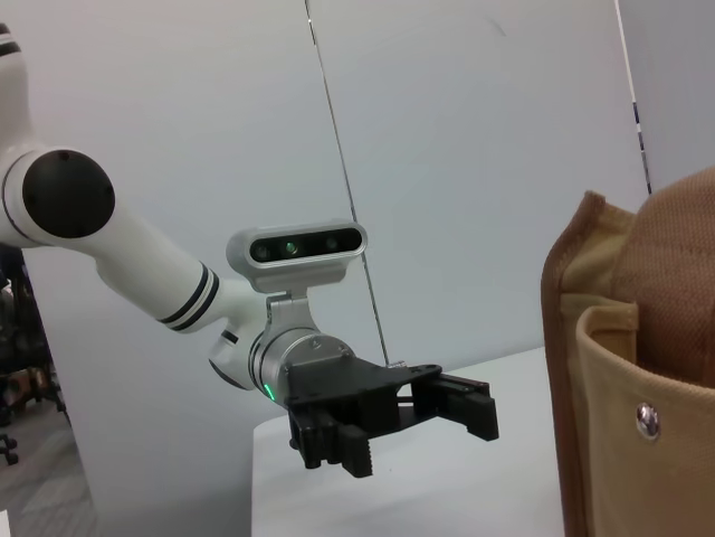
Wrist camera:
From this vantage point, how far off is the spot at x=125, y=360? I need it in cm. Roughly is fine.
about 82 centimeters

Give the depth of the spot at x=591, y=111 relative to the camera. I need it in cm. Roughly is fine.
about 89 centimeters

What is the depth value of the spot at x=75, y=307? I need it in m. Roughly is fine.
about 0.80 meters

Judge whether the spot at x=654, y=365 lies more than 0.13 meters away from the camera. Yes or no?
yes

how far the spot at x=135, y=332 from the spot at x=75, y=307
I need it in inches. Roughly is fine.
about 3 inches

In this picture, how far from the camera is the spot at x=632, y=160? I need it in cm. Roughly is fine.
about 91 centimeters

